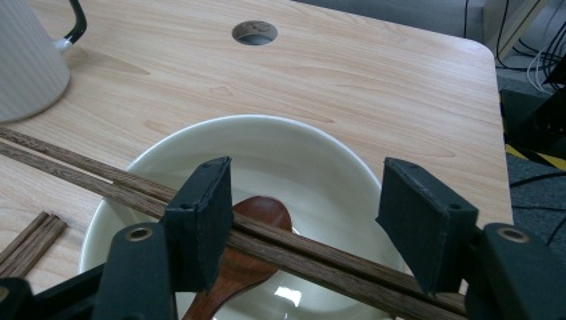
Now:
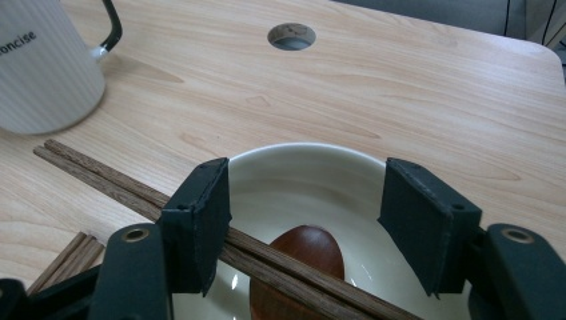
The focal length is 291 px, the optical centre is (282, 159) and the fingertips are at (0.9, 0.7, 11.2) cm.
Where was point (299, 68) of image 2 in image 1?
[261, 61]
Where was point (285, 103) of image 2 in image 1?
[246, 92]
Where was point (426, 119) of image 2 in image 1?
[376, 105]
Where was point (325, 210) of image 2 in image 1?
[276, 180]
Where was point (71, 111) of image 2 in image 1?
[34, 101]
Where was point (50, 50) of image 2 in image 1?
[15, 43]
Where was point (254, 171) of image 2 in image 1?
[209, 148]
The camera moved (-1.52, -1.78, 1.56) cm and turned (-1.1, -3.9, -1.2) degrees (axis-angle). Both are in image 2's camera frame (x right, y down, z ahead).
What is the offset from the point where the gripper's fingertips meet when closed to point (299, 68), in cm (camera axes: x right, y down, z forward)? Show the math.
Same point in image 1: (261, 61)
Lens distortion: small
Without the rotation = (261, 61) rotated by (1.1, 3.9, 1.2) degrees = (283, 55)
Shift in x = 283 − 299 = -16 px
Pixels from centre = 283 − 282 = 1 px
Depth = (focal length × move right − pixels from centre × move ahead) ÷ shift = (291 × (-1.52) − 1 × 1.56) ÷ (-16) = (-442.32 − 1.56) ÷ (-16) = -443.88 ÷ (-16) = 27.7 cm
Right of the camera = (x − centre x) × depth ÷ focal length = (299 − 282) × 27.7 ÷ 291 = 1.6 cm
Down from the camera = (y − centre y) × depth ÷ focal length = (68 − 159) × 27.7 ÷ 291 = -8.7 cm
From the fingertips = (right, down, depth) − fingertips = (1.6, -8.7, 27.7) − (0.9, 0.7, 11.2) = (0.7, -9.4, 16.5) cm
Would the fingertips close on that exact spot? no
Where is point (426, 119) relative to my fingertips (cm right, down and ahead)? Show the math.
Same point in image 1: (376, 105)
Lens distortion: small
Without the rotation = (376, 105) rotated by (1.1, 3.9, 1.2) degrees = (400, 100)
Shift in x = 400 − 426 = -26 px
Pixels from centre = 400 − 282 = 118 px
Depth = (focal length × move right − pixels from centre × move ahead) ÷ shift = (291 × (-1.52) − 118 × 1.56) ÷ (-26) = (-442.32 − 184.08) ÷ (-26) = -626.4 ÷ (-26) = 24.1 cm
Right of the camera ≈ 12.1 cm
Down from the camera ≈ -3.4 cm
From the fingertips = (right, down, depth) − fingertips = (12.1, -3.4, 24.1) − (0.9, 0.7, 11.2) = (11.2, -4.1, 12.9) cm
Would the fingertips close on that exact spot? no
